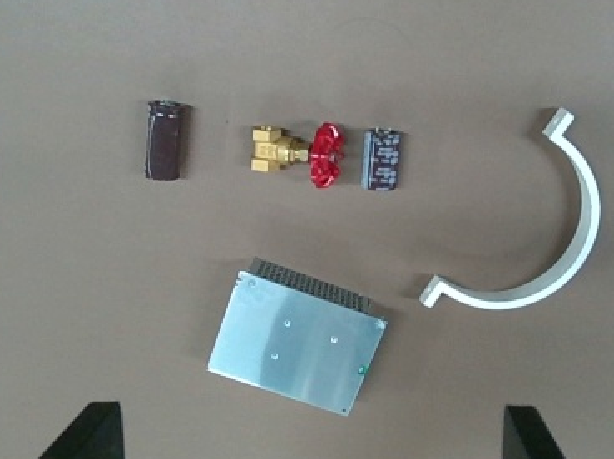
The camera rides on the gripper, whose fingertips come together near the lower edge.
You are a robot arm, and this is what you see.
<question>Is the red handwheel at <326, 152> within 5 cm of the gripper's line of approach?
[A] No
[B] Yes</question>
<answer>A</answer>
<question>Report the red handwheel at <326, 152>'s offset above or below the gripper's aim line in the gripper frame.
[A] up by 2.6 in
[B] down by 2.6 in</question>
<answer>A</answer>
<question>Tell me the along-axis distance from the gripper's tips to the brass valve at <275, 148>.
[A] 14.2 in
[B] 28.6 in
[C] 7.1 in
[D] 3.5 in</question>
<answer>A</answer>
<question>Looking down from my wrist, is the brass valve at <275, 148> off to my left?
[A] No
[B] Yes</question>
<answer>B</answer>
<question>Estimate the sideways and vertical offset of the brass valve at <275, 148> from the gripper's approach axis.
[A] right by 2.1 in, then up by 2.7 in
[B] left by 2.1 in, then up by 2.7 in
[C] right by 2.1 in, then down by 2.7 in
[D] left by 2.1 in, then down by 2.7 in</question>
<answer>B</answer>
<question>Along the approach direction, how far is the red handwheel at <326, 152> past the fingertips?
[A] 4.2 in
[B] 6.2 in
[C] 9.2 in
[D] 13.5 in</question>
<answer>D</answer>
